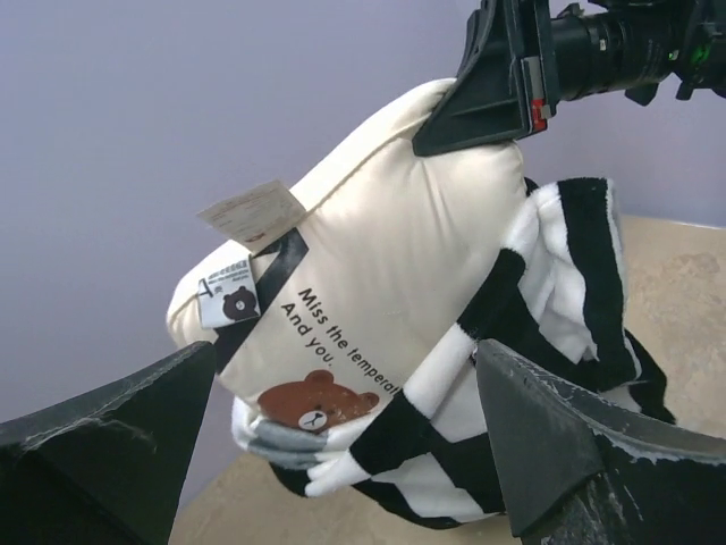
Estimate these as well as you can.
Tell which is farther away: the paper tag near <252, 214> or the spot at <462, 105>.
the spot at <462, 105>
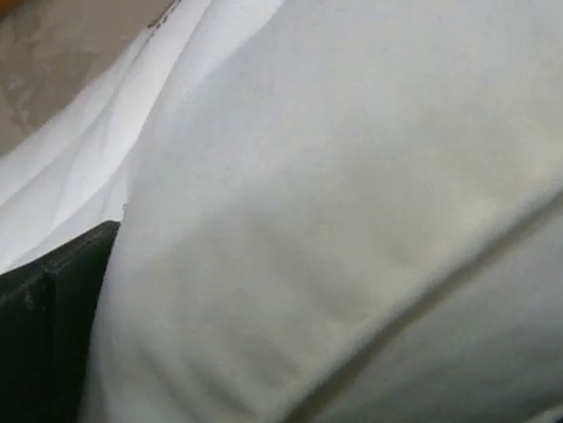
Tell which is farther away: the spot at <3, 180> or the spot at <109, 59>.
the spot at <109, 59>
